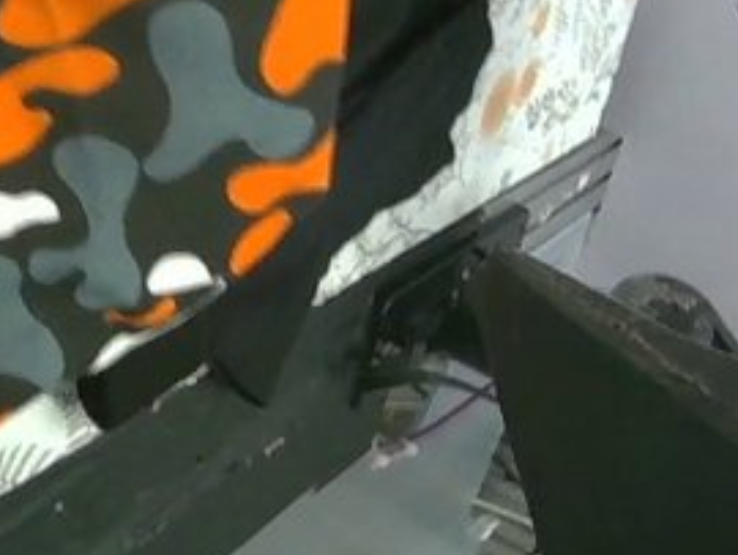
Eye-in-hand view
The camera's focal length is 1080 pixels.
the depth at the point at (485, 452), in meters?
0.899 meters, roughly.
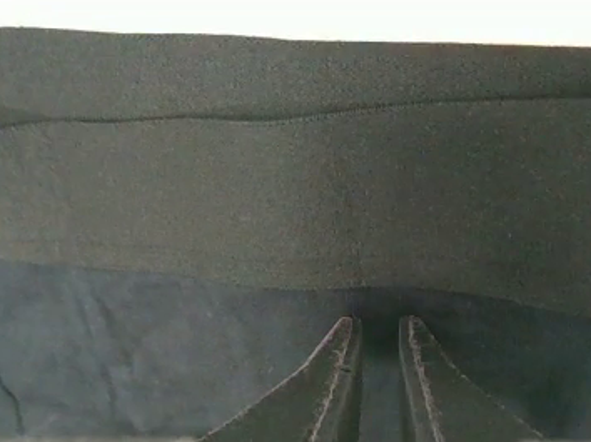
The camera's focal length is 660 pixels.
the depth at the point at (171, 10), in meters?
0.137 meters, roughly.
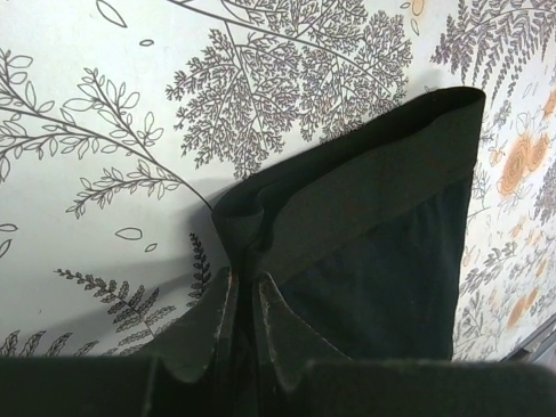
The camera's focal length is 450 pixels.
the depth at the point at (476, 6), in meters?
0.226 meters, roughly.
